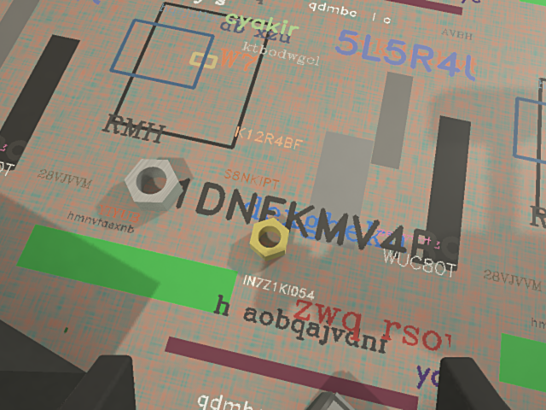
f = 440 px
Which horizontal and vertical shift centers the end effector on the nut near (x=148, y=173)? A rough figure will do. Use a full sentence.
Aligning the claw with the nut near (x=148, y=173) in the tool frame takes 8 cm left and 4 cm up.

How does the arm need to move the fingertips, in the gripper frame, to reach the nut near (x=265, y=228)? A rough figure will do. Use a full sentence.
The arm brings its fingertips to the nut near (x=265, y=228) by translating the gripper 1 cm left, 1 cm up and 13 cm forward.

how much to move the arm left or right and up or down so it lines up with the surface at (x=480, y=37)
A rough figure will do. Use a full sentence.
Before approaching the surface at (x=480, y=37), the arm must first move 13 cm right and 12 cm up.

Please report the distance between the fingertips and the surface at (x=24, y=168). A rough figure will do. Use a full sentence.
Distance from the claw tips to the surface at (x=24, y=168) is estimated at 22 cm.

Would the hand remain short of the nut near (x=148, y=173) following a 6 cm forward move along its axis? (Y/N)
Y

